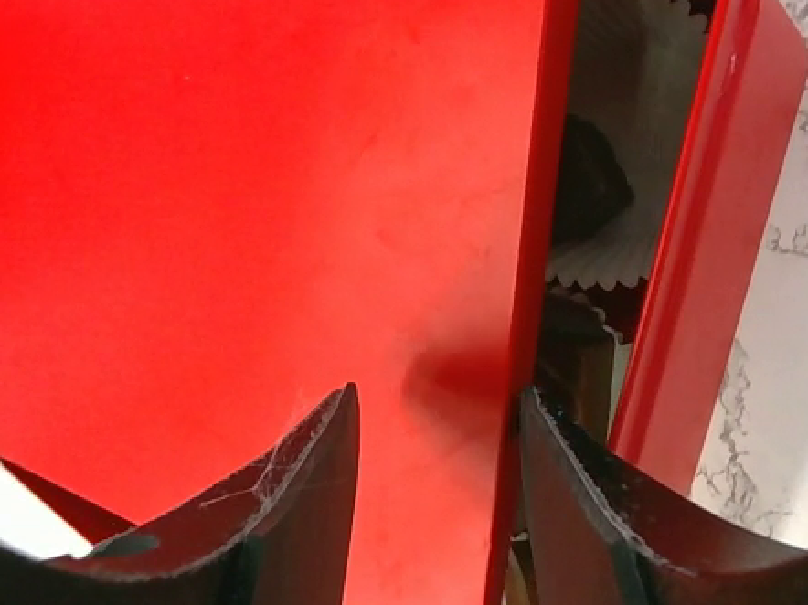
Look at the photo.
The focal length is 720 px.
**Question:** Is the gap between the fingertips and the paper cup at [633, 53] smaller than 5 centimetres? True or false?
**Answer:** False

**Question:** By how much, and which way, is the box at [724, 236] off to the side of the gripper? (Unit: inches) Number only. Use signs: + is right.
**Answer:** 2.3

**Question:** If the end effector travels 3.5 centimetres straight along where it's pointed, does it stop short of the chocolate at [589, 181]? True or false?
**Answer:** True

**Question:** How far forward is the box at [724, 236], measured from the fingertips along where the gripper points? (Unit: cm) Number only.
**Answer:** 2.2

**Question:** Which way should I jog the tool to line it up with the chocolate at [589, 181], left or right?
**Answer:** right

